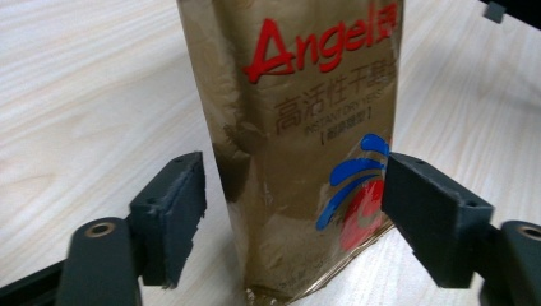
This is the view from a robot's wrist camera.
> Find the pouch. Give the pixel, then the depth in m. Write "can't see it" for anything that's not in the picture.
x=300, y=142, 0.069 m
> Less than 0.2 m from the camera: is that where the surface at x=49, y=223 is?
yes
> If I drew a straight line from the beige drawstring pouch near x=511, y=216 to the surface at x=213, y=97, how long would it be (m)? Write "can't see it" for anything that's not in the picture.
can't see it
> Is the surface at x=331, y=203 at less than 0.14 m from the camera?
yes
